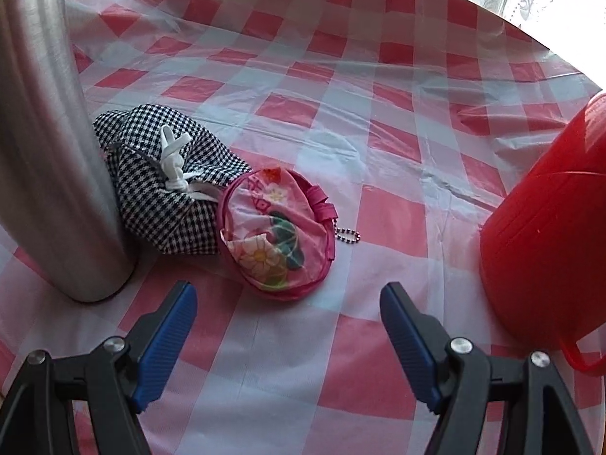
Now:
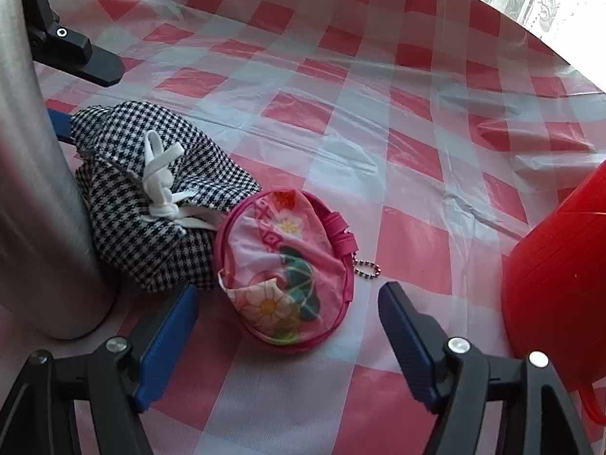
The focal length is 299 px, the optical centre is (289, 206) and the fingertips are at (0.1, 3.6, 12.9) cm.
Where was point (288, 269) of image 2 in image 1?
[275, 226]
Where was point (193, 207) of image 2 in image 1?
[199, 183]
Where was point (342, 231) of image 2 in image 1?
[322, 200]
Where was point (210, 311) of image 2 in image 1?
[215, 272]
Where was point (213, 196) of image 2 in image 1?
[215, 174]
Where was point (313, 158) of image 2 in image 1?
[301, 147]
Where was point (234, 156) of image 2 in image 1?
[232, 149]
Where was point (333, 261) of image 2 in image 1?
[315, 224]
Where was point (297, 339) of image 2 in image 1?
[286, 286]
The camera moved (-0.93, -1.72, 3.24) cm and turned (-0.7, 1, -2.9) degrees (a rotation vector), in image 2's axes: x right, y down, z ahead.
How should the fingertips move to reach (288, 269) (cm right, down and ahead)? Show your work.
Match in image 1: (275, 226)
Lens distortion: small
Without the rotation = (275, 226) rotated by (0.7, -1, 2.9) degrees = (269, 221)
Disparity in y = 221 - 269 = -48 px
Pixels from centre = 221 - 206 = 15 px
Depth = (focal length * move down - pixels from centre * move ahead) / disparity = (299 * (-1.72) - 15 * 3.24) / (-48) = (-514.28 - 48.6) / (-48) = -562.88 / (-48) = 11.7 cm
Right of the camera = (x - centre x) * depth / focal length = (288 - 289) * 11.7 / 299 = 0.0 cm
Down from the camera = (y - centre y) * depth / focal length = (269 - 206) * 11.7 / 299 = 2.5 cm
Offset = (right, down, depth) - fingertips = (0.0, 2.5, 11.7) - (0.1, 3.6, 12.9) = (-0.1, -1.1, -1.2) cm
Between the fingers? maybe
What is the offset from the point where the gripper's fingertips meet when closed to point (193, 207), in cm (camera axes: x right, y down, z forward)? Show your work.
Match in image 1: (199, 183)
Lens distortion: small
Without the rotation = (199, 183) rotated by (0.7, -1, 2.9) degrees = (195, 175)
Disparity in y = 175 - 207 = -32 px
Pixels from centre = 175 - 206 = -31 px
Depth = (focal length * move down - pixels from centre * move ahead) / disparity = (299 * (-1.72) - (-31) * 3.24) / (-32) = (-514.28 - (-100.44)) / (-32) = -413.84 / (-32) = 12.9 cm
Right of the camera ≈ -4.3 cm
Down from the camera ≈ 0.0 cm
Offset = (right, down, depth) - fingertips = (-4.3, 0.0, 12.9) - (0.1, 3.6, 12.9) = (-4.4, -3.6, 0.0) cm
Between the fingers? no
